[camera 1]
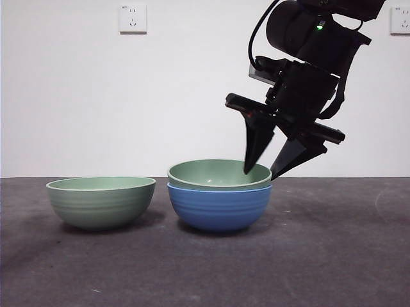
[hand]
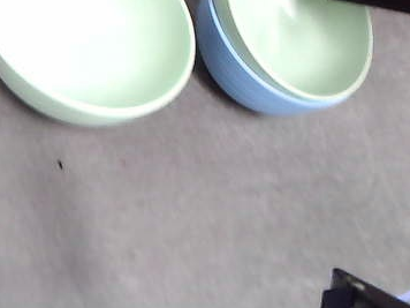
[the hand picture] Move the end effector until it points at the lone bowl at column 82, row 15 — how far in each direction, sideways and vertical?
4.9 centimetres to the left / 5.3 centimetres up

